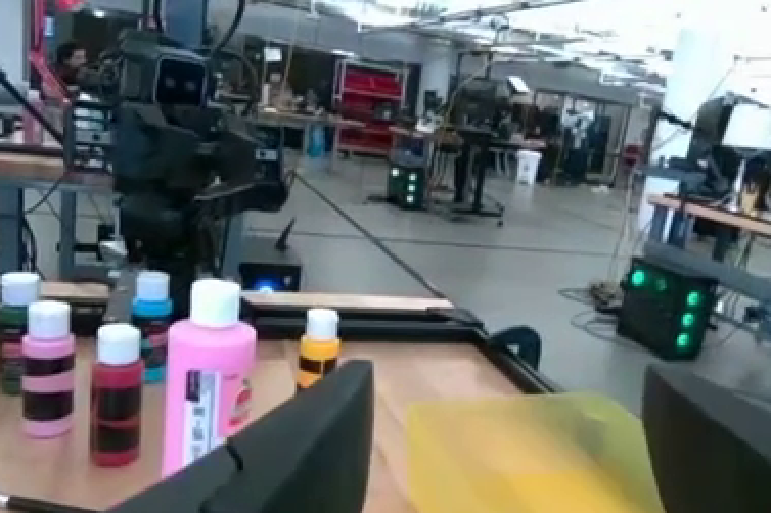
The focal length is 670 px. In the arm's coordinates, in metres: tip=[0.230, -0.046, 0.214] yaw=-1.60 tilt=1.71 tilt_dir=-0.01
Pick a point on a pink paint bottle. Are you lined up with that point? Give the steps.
Pink paint bottle: at (213, 340)
Spot straight below the gripper: below the image
Error right in the image: about -0.136 m
Error up in the image: about 0.259 m
Image right, in the arm's axes = (cos(yaw), sin(yaw)) = (cos(-1.60), sin(-1.60)) = (-0.029, -1.000)
Image up, in the arm's axes = (-sin(yaw), cos(yaw)) = (1.000, -0.029)
Move = error right * image right + error up * image up = -0.136 * (-0.029, -1.000) + 0.259 * (1.000, -0.029) = (0.263, 0.128) m
Goal = tip + move = (0.230, -0.046) + (0.263, 0.128) = (0.493, 0.082) m
Distance to move = sqrt(0.263^2 + 0.128^2) = 0.292 m
Lined up (within 0.02 m)? 0.292 >= 0.02, so no
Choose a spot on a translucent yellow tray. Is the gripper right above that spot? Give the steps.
Translucent yellow tray: at (534, 499)
Spot straight below the gripper: below the image
Error right in the image: about 0.085 m
Error up in the image: about 0.362 m
Image right, in the arm's axes = (cos(yaw), sin(yaw)) = (cos(-1.60), sin(-1.60)) = (-0.029, -1.000)
Image up, in the arm's axes = (-sin(yaw), cos(yaw)) = (1.000, -0.029)
Move = error right * image right + error up * image up = 0.085 * (-0.029, -1.000) + 0.362 * (1.000, -0.029) = (0.360, -0.095) m
Goal = tip + move = (0.230, -0.046) + (0.360, -0.095) = (0.590, -0.141) m
Distance to move = sqrt(0.360^2 + (-0.095)^2) = 0.372 m
Lined up (within 0.02 m)? 0.372 >= 0.02, so no
